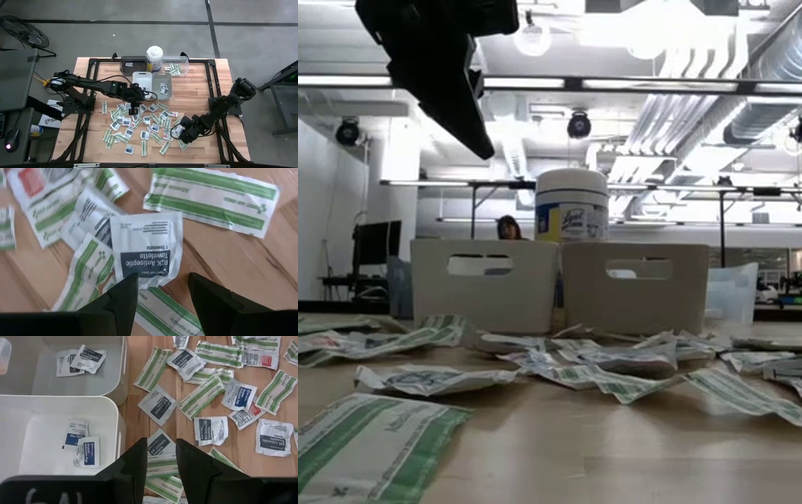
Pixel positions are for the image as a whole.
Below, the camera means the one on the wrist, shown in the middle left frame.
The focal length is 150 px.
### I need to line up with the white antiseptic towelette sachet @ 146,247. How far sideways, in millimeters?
14 mm left

